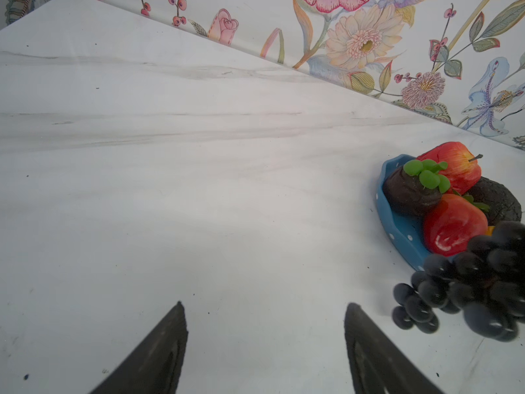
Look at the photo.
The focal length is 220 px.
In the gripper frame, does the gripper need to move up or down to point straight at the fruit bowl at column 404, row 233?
Down.
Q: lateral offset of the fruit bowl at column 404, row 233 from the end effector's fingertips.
Right by 6.6 inches.
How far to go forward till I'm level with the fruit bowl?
6.1 inches.
